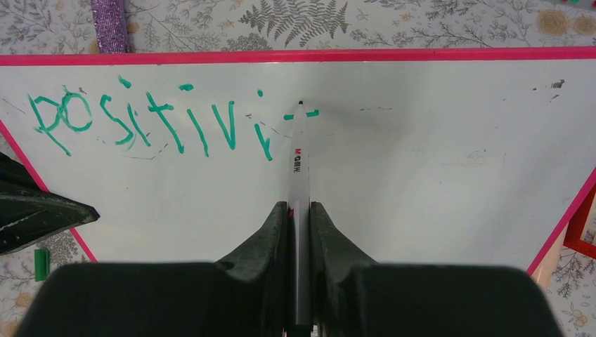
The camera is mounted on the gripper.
Q: Relative to the camera, is point (405, 24) nearer than point (187, 202)? Return a boolean.
A: False
Q: Which is at a greater distance from the camera, point (310, 145) or point (113, 213)?
A: Point (113, 213)
Q: distance from camera to point (455, 199)?
A: 22.9 cm
Q: From the camera, how far is point (65, 245)?
A: 40.5 cm
